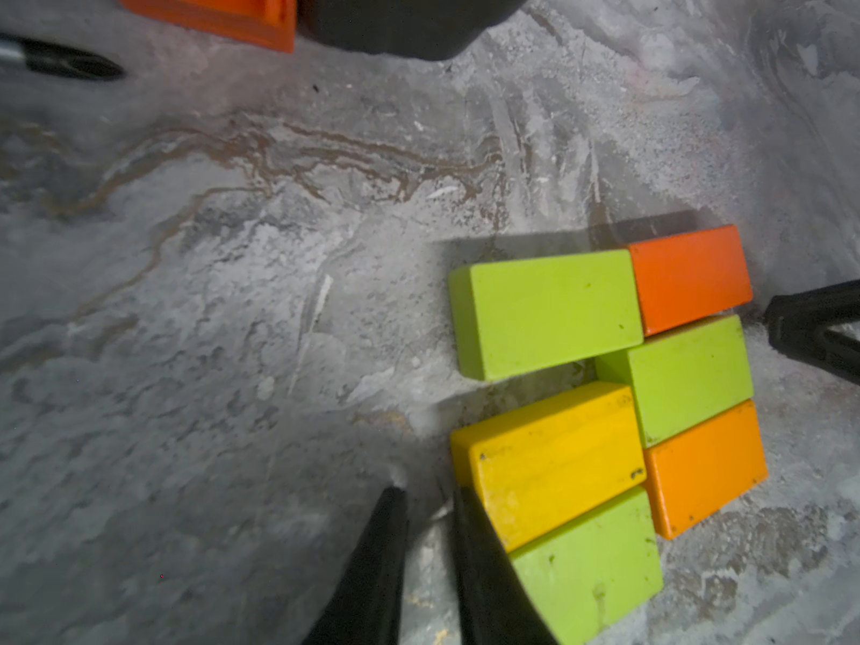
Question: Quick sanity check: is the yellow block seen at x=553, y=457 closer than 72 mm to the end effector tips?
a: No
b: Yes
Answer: b

